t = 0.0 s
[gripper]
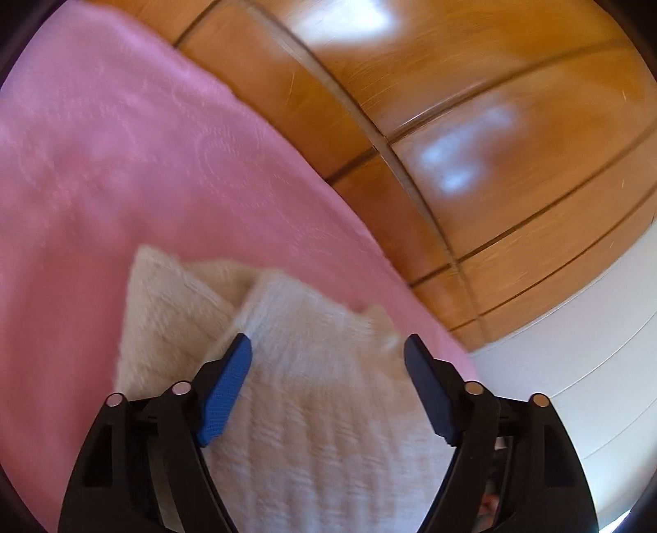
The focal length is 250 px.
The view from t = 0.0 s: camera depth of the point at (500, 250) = 58.6 centimeters
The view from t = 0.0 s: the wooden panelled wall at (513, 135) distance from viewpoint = 35.0 centimeters
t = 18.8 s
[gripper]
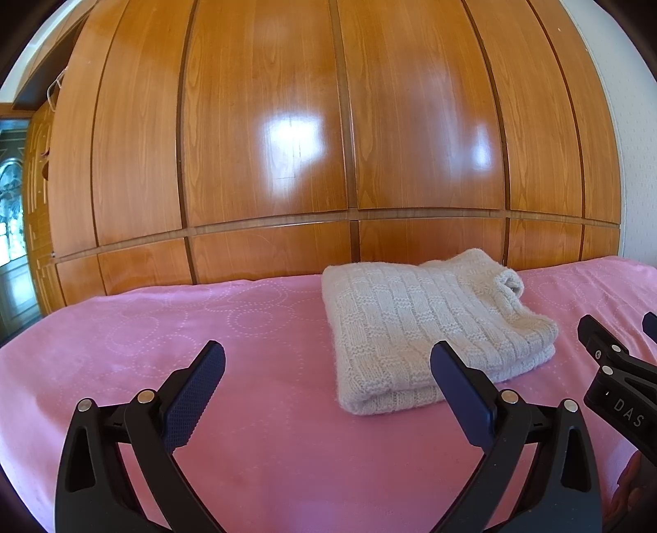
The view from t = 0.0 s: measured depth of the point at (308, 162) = 40.9 centimeters
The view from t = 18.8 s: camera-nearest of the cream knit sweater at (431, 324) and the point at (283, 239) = the cream knit sweater at (431, 324)
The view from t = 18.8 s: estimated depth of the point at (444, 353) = 9.2 centimeters
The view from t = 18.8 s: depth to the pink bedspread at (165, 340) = 29.9 centimeters
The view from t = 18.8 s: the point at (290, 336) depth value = 30.9 centimeters
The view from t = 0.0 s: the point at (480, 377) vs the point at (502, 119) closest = the point at (502, 119)
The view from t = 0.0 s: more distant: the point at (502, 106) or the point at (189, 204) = the point at (502, 106)
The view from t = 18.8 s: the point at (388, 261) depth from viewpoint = 53.8 centimeters
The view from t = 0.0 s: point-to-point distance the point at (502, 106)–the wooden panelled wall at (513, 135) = 6.9 centimeters
